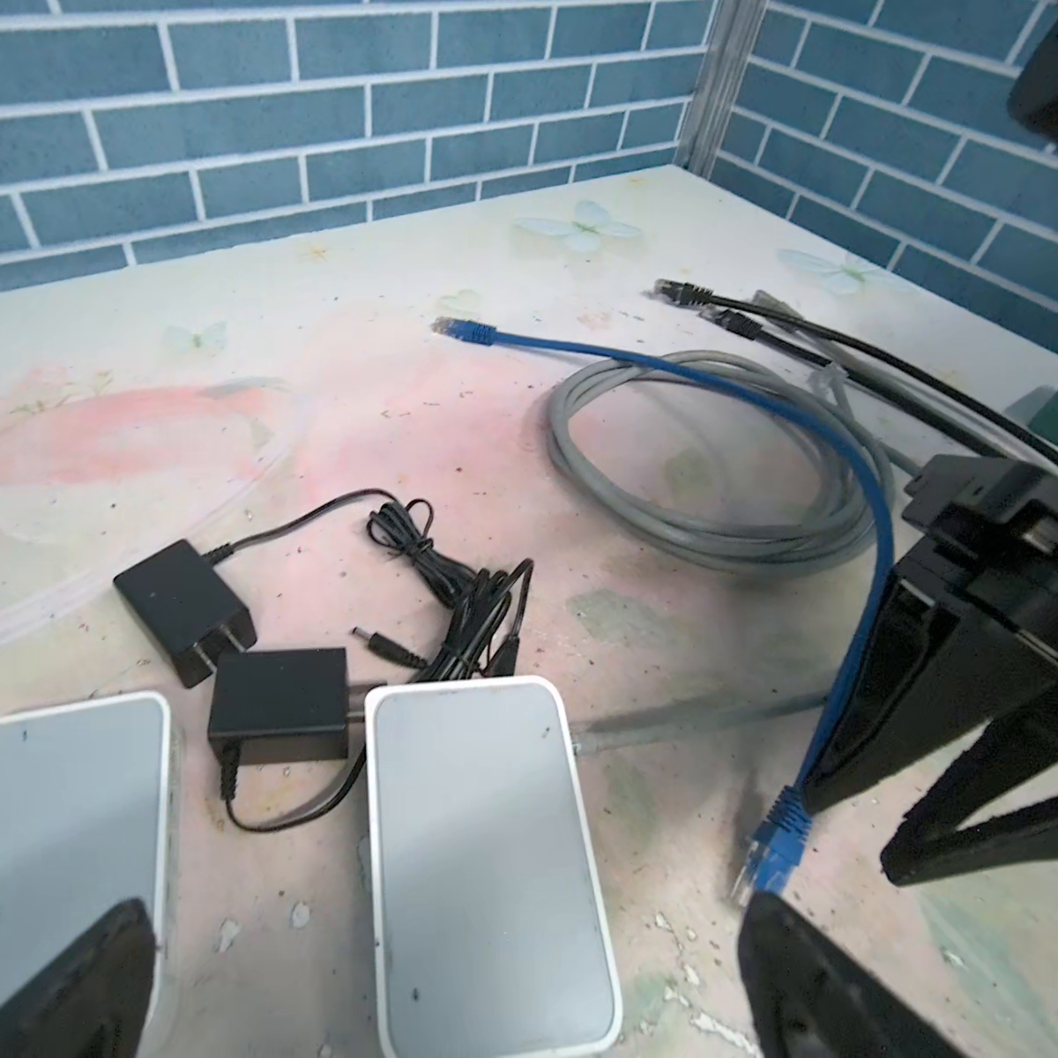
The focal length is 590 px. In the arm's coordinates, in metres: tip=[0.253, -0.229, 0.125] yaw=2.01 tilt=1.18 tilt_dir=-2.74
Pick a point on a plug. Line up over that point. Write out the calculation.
Plug: pixel (196, 619)
Spot straight below the gripper: (407, 1013)
Offset right in the image ~ -0.088 m
Offset up in the image ~ 0.122 m
Image right, in the arm's axes = (cos(yaw), sin(yaw)) = (cos(2.01), sin(2.01)) = (-0.425, 0.905)
Image up, in the arm's axes = (-sin(yaw), cos(yaw)) = (-0.905, -0.425)
Move = offset right * image right + offset up * image up = -0.088 * (-0.425, 0.905) + 0.122 * (-0.905, -0.425) = (-0.073, -0.131) m
New position = tip + move = (0.253, -0.229) + (-0.073, -0.131) = (0.180, -0.360) m
Length of the move = sqrt((-0.073)**2 + (-0.131)**2) = 0.150 m
Lined up to begin with (within 0.02 m)? 0.150 >= 0.02, so no
